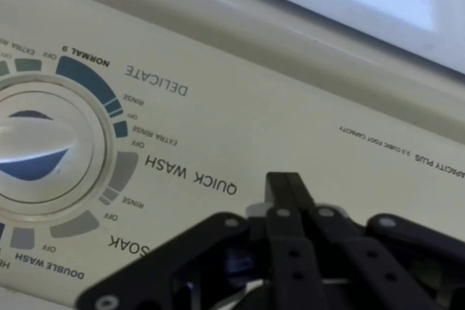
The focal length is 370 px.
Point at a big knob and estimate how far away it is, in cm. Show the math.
Location: (32, 146)
Endpoints: (12, 117), (15, 162)
Apparent size = sqrt((15 - 12)^2 + (162 - 117)^2) = 45 px
Physical size ≈ 1.8 cm
Distance from the camera = focal length * physical size / apparent size = 370 * 1.8 / 45 = 14.8 cm
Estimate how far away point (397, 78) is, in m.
0.218
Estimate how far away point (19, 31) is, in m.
0.180
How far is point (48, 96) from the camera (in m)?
0.176
